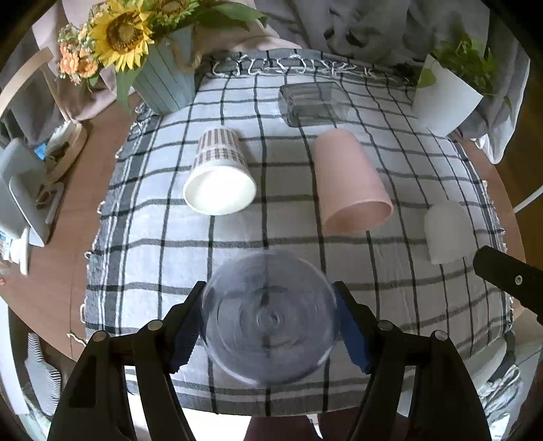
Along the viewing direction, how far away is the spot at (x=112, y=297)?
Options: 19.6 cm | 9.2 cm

19.6 cm

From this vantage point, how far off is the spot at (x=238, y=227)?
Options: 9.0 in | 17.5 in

9.0 in

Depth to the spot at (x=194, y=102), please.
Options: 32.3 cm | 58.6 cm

32.3 cm

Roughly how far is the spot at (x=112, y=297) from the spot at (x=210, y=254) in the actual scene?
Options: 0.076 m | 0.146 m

0.146 m

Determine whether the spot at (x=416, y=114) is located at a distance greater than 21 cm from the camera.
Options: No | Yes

Yes

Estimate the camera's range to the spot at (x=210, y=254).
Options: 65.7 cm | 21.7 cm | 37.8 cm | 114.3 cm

21.7 cm

